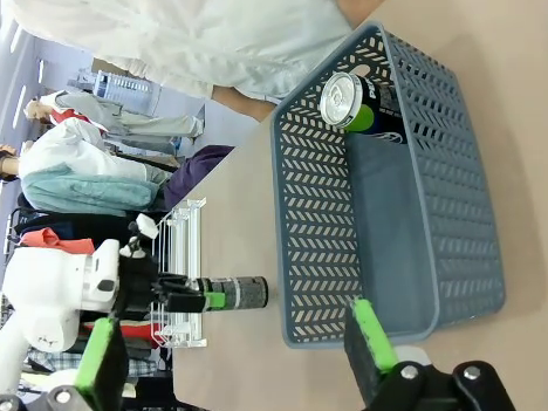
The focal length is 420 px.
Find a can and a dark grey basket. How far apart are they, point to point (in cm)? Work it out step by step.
Can: at (356, 104), depth ~ 43.5 cm
Dark grey basket: at (385, 223), depth ~ 50.8 cm
Gap across the image ~ 14.7 cm
Depth gap = 50.8 - 43.5 = 7.3 cm
Distance = sqrt(gap across the image**2 + depth gap**2) = sqrt(14.7**2 + 7.3**2) = 16.4 cm
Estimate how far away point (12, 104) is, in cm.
492.4
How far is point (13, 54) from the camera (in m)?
4.805
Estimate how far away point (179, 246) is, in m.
1.200
